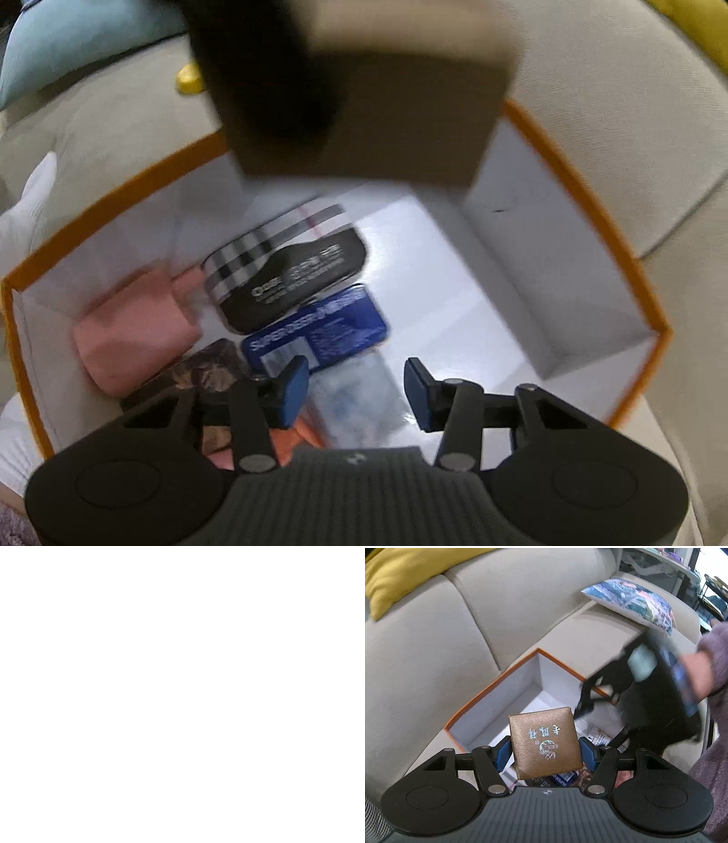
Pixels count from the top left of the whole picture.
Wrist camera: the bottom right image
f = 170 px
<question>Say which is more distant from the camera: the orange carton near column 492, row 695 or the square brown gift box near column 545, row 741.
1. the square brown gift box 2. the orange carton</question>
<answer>2</answer>
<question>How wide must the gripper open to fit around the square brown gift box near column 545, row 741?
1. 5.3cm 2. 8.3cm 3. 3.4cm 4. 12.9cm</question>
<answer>1</answer>
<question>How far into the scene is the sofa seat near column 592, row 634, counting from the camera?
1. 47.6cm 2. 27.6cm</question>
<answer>1</answer>
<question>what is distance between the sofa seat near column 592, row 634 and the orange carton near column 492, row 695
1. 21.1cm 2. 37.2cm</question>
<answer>2</answer>
